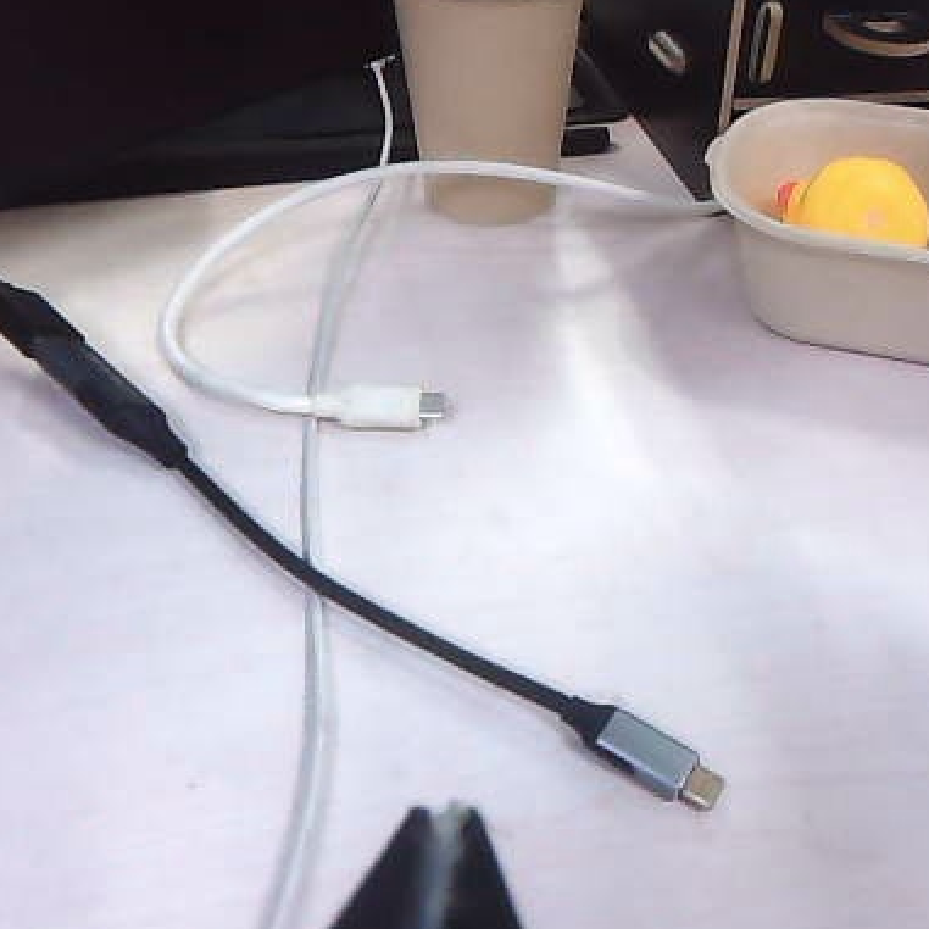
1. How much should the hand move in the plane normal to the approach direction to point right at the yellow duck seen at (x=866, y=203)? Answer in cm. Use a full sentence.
The gripper should go 11.1 centimeters to the right and 4.4 centimeters down.
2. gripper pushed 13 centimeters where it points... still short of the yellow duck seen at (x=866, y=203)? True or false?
true
